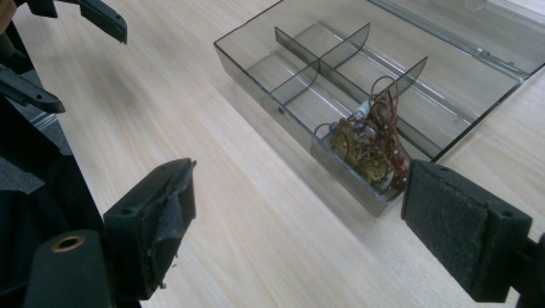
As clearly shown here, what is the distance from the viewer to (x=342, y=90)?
0.24 meters

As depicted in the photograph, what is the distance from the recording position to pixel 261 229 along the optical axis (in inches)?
7.74

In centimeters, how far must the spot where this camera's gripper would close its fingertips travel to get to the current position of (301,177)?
9.9

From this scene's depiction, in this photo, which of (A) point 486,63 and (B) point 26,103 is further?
(A) point 486,63

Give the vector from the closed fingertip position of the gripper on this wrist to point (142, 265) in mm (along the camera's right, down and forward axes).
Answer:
(-39, 18, -48)

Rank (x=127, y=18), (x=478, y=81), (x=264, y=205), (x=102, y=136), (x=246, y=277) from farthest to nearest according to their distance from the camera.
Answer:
(x=127, y=18)
(x=102, y=136)
(x=478, y=81)
(x=264, y=205)
(x=246, y=277)

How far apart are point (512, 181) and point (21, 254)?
0.41 metres

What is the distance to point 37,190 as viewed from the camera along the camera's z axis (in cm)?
33.0

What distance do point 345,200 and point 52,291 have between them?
17.4 cm

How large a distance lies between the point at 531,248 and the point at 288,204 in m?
0.15

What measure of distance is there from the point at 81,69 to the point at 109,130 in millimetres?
106

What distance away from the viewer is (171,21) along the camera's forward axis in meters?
0.33

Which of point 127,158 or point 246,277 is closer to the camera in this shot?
point 246,277

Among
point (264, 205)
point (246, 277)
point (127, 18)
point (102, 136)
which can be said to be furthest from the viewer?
point (127, 18)

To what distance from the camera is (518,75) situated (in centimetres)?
22.2

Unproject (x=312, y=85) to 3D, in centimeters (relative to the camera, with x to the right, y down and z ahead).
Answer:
(3.7, -6.1, 24.6)

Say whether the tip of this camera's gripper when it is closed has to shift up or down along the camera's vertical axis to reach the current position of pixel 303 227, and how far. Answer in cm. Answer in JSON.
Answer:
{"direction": "down", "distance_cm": 4.2}

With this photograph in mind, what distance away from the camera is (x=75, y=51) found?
1.083 ft

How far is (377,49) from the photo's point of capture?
255 millimetres

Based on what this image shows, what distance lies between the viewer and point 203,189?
0.717 feet

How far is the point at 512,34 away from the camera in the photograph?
242 millimetres

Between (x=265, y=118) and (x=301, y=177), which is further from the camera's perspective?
(x=265, y=118)

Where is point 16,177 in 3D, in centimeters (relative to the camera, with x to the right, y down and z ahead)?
(-80.0, 7.2, 86.8)

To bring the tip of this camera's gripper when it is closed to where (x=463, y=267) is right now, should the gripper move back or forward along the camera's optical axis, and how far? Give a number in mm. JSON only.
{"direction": "back", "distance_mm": 41}

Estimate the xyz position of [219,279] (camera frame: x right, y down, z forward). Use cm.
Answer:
(-3.5, 8.3, 18.6)

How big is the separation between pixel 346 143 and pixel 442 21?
0.17m

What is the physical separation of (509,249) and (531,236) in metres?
0.15
